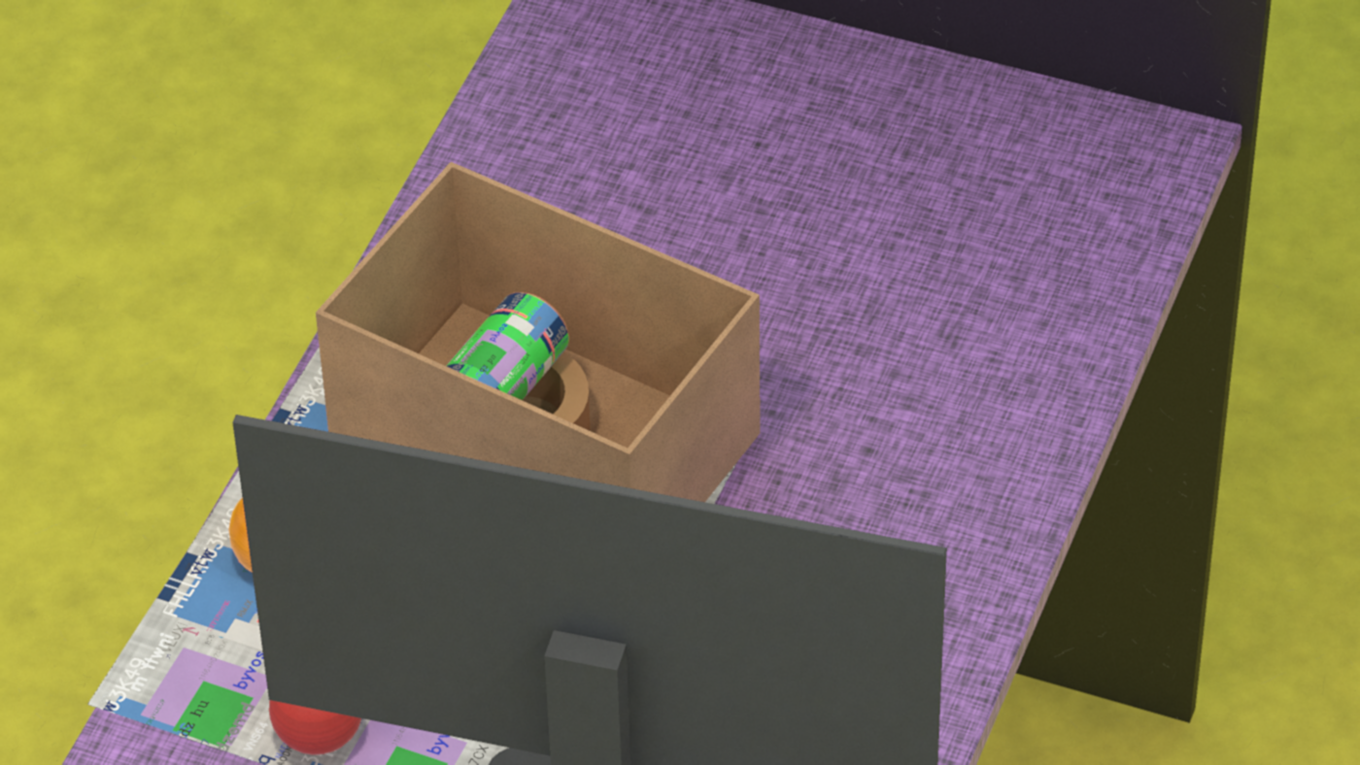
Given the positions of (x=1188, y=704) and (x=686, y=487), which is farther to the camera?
(x=1188, y=704)

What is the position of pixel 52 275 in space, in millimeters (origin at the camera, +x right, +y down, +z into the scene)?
(-704, -121, 5244)

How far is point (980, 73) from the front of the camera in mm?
4206

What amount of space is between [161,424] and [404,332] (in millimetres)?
1200

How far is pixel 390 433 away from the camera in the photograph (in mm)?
3848

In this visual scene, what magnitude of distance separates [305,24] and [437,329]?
1.58m

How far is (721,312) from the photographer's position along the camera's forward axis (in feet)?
12.56

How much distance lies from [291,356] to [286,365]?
0.56 inches

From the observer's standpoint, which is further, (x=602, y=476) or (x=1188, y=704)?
(x=1188, y=704)

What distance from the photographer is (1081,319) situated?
4002 millimetres

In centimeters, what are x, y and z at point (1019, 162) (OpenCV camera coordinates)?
(30.0, -19.5, 413.0)

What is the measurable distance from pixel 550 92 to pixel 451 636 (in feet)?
2.84

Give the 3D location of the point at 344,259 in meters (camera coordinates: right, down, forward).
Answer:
(-0.377, -0.138, 5.253)

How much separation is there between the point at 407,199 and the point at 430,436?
0.36 metres

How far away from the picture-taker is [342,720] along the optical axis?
366.1 centimetres

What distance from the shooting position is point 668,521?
3298mm

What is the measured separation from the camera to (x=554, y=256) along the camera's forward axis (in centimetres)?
390.4

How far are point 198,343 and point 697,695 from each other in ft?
6.03

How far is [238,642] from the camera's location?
3.78 meters

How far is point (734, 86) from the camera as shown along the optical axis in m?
4.20
